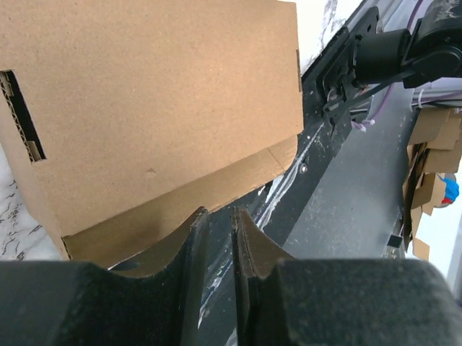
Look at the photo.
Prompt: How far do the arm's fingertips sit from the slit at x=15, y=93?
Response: approx. 0.098 meters

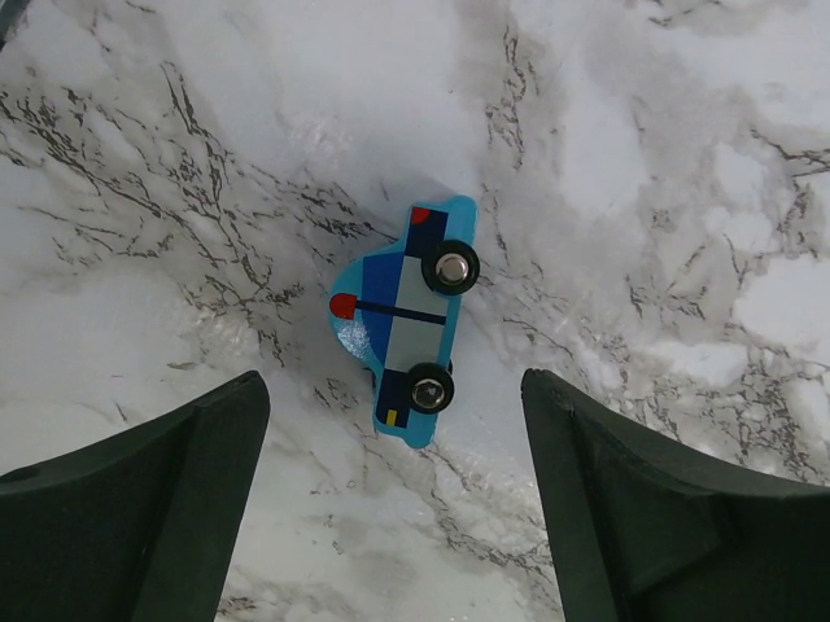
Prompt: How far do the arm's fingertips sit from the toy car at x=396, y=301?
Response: approx. 0.024 meters

